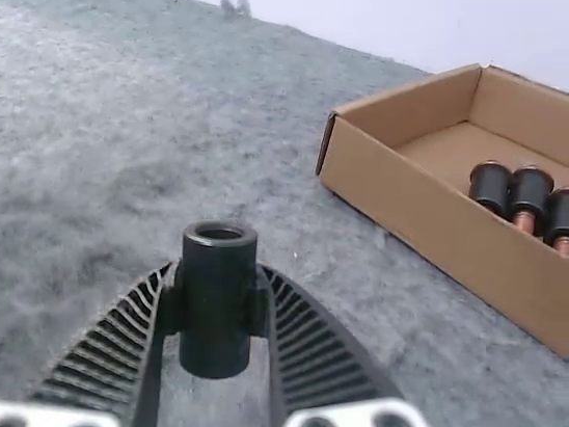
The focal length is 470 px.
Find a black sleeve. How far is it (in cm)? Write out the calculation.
Position in the image: (217, 308)
Opposite edges: (219, 221), (219, 378)
Apparent size = 378 - 221 = 157 px
Real size ≈ 4.0 cm
Distance from the camera = focal length * real size / apparent size = 470 * 4.0 / 157 = 12.0 cm
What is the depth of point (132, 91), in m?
0.326
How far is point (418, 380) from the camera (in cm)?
16.6
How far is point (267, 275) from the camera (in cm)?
11.8
